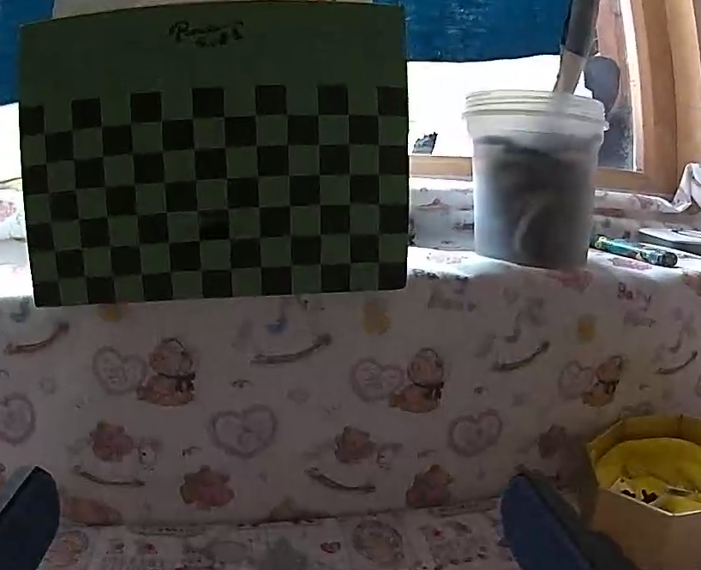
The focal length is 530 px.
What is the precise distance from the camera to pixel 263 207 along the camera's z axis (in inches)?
8.58

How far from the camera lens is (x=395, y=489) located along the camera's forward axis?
11.40 inches

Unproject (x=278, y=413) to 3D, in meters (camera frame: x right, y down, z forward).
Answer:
(-0.036, 0.066, 0.264)

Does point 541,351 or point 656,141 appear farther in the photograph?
point 656,141

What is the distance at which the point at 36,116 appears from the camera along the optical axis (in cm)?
18.6

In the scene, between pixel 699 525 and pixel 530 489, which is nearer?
pixel 530 489

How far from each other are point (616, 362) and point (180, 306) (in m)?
0.260

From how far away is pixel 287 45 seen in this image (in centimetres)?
20.3

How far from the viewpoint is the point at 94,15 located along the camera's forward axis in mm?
181

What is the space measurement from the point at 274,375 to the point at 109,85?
15.8 cm

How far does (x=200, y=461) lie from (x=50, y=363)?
0.312 feet

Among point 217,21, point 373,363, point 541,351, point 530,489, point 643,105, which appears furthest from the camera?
point 643,105

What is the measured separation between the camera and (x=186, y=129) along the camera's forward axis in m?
0.202

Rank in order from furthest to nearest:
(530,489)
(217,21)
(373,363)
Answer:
(373,363), (217,21), (530,489)

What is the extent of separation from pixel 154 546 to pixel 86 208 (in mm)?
178

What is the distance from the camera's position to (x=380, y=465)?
284mm

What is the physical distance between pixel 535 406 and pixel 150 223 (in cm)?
23.5

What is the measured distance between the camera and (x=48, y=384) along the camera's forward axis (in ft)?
0.764

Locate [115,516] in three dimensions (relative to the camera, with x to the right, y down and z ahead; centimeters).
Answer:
(-13.1, 13.1, 25.6)

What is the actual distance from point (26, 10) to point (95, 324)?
168 millimetres

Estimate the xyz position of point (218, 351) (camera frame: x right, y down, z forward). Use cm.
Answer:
(-6.4, 3.2, 25.0)

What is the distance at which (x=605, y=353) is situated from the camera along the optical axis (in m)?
0.298

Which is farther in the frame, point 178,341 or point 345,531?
point 345,531
